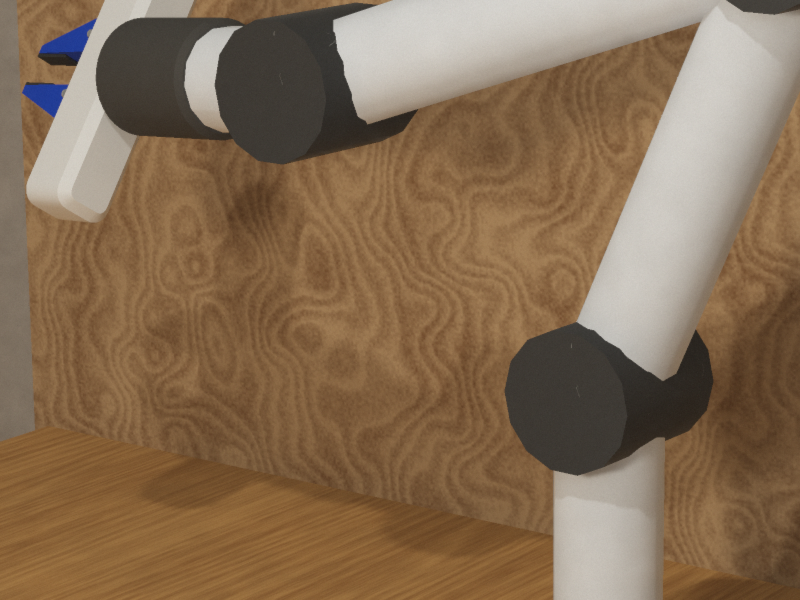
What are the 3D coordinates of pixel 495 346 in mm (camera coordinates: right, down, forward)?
(53, 26, 1525)

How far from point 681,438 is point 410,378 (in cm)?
17.9

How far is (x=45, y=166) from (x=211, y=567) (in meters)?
0.253

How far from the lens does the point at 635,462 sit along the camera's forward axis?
1.229 m

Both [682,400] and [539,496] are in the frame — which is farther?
[539,496]

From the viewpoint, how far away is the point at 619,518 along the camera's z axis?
1234 millimetres

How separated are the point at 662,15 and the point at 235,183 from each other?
1.662ft

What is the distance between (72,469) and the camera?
1658 mm

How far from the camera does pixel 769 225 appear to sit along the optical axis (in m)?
1.405

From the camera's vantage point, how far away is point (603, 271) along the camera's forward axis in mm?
1211

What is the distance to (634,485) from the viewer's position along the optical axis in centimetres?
123.2

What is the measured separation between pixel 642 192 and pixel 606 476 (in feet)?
0.437

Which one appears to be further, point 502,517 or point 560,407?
point 502,517

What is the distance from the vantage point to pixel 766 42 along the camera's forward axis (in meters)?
1.136

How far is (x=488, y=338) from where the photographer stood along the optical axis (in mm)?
1527

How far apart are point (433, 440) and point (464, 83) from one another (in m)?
0.396

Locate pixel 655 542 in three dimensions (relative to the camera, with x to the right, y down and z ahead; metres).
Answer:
(0.116, 0.110, 1.246)

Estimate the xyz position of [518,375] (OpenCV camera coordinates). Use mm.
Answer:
(53, 34, 1231)

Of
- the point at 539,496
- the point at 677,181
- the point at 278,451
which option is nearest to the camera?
the point at 677,181

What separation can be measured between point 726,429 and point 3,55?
2824mm

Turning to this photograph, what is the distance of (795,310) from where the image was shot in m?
1.406

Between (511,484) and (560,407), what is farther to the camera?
(511,484)

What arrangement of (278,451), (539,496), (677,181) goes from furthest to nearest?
1. (278,451)
2. (539,496)
3. (677,181)
